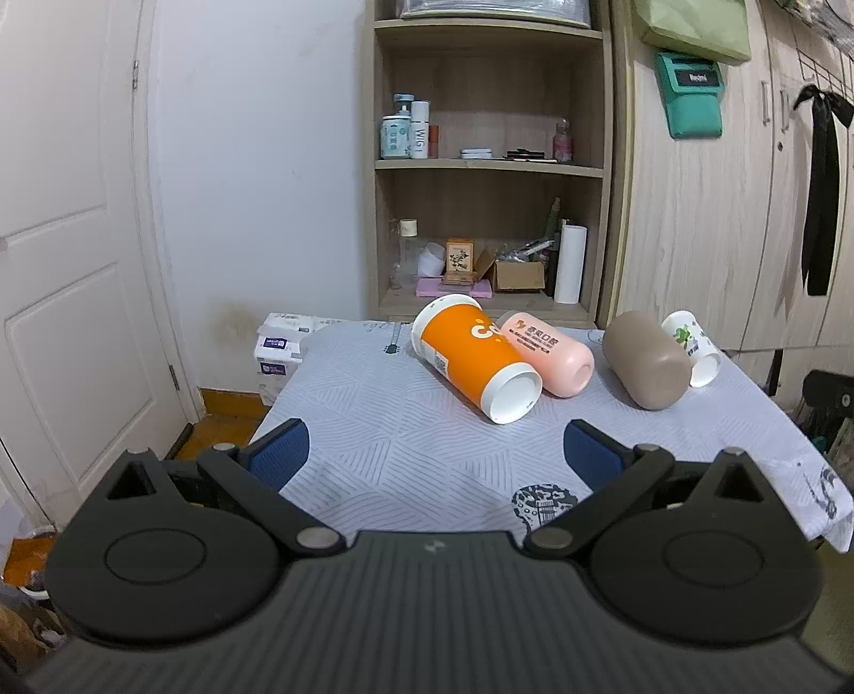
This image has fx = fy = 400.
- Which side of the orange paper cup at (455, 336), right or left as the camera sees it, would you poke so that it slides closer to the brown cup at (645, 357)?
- Left
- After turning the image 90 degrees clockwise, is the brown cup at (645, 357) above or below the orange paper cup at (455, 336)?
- Below
